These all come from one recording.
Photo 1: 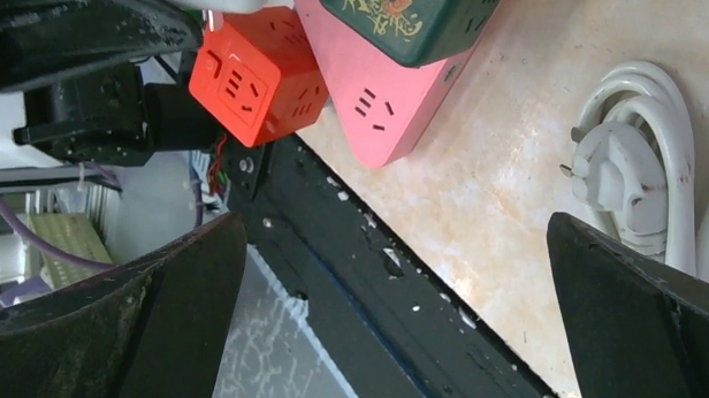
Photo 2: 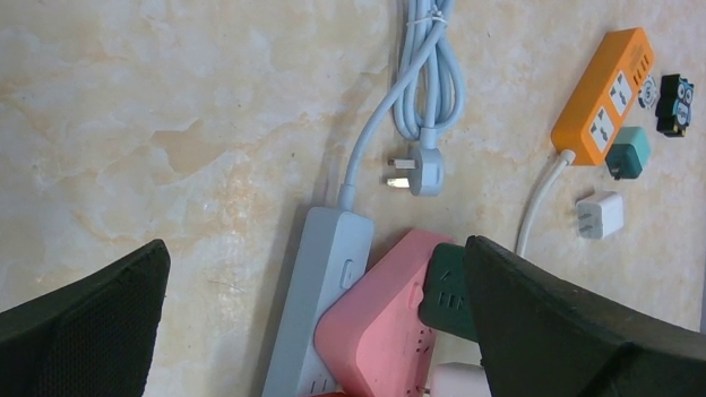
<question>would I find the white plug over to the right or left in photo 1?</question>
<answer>Right.</answer>
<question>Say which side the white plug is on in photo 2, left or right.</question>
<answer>Right.</answer>
